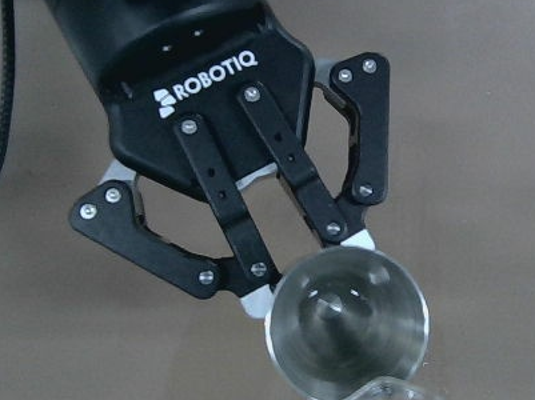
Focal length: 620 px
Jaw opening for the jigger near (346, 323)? 1.9 inches.
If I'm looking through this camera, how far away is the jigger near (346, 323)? 8.2 inches.
